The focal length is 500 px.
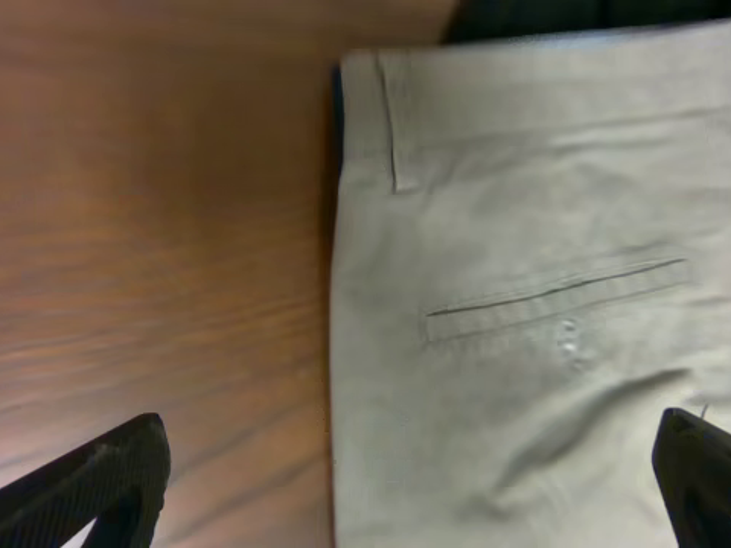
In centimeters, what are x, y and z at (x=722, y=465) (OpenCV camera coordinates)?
(5.5, 2.9, 7.1)

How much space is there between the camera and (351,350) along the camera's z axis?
0.193 metres

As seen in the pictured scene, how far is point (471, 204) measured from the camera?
0.201 meters

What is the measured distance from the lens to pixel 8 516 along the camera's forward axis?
66 mm

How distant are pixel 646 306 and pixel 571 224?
0.055 meters

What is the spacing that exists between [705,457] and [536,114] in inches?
6.45

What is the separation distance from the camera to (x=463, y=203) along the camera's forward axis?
0.201 meters

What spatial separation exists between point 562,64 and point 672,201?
8.2 centimetres

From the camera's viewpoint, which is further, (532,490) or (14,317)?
(532,490)

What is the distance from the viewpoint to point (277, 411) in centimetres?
21.2

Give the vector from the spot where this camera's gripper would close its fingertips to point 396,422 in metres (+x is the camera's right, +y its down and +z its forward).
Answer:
(0.005, 0.025, 0.102)

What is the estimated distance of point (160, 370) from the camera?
197mm

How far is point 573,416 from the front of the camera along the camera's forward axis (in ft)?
0.689

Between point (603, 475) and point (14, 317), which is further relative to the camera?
point (603, 475)

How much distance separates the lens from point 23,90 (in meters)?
0.181

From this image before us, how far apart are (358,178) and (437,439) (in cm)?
10.9

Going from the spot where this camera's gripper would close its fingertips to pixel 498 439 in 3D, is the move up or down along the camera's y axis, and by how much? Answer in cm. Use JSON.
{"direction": "down", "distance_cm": 3.5}

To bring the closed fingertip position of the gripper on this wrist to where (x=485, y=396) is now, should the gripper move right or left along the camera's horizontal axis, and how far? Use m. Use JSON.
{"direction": "right", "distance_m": 0.042}

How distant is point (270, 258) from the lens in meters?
0.211

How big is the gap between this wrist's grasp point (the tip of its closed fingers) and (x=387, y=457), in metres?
0.109

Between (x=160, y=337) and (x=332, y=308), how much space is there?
0.219 ft

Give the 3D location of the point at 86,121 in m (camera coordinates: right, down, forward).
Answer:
(-0.101, -0.056, 0.188)

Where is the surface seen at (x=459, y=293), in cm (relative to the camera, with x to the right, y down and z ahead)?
(3.9, 0.8, 20.1)

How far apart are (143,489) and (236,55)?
171 millimetres
